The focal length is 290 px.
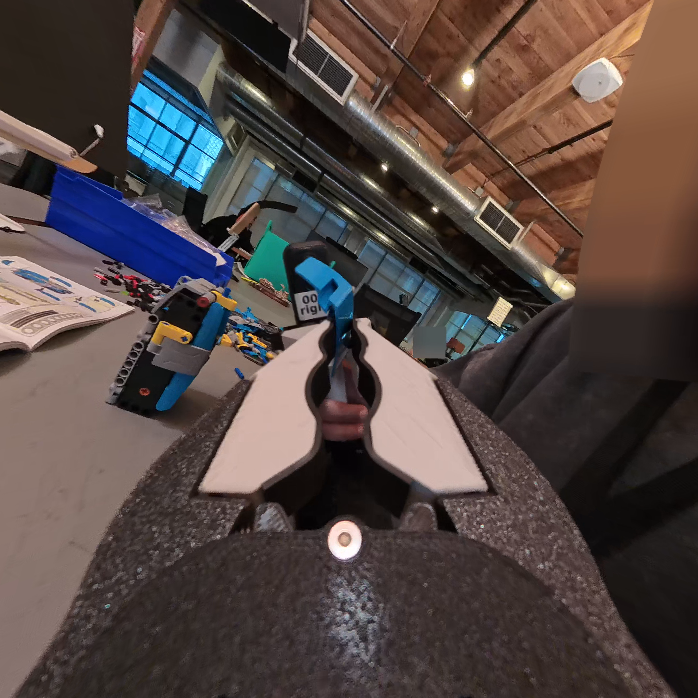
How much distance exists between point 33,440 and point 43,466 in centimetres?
2.2

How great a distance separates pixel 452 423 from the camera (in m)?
0.079

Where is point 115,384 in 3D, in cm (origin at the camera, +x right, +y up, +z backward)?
(-17.9, -2.7, -22.6)

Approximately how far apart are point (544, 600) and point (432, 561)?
0.65 inches

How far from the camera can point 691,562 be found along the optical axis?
164mm

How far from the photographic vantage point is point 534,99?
8.465 ft

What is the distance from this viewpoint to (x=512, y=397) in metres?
0.337

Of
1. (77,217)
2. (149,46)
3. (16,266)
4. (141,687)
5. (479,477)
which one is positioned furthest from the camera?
(149,46)

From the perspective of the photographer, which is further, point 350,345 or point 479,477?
point 350,345

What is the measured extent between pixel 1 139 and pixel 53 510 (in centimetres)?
52.2

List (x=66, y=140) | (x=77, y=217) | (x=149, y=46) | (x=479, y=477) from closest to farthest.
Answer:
(x=479, y=477) < (x=66, y=140) < (x=77, y=217) < (x=149, y=46)

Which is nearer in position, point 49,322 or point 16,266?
point 49,322

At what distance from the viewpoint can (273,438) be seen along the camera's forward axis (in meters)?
0.075

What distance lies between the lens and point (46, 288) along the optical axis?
1.051 ft

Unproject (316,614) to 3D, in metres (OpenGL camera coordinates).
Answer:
(-0.005, -0.039, -0.043)

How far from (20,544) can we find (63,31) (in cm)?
61.1

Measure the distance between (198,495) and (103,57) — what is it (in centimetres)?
70.5

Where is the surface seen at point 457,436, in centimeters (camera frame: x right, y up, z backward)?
(2.8, -2.3, -7.6)

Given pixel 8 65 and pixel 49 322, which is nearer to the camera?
pixel 49 322

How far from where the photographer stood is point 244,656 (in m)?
0.039

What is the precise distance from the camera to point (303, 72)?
301.8 cm

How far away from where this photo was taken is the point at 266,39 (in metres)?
0.763

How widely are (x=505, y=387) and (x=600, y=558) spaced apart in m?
0.194
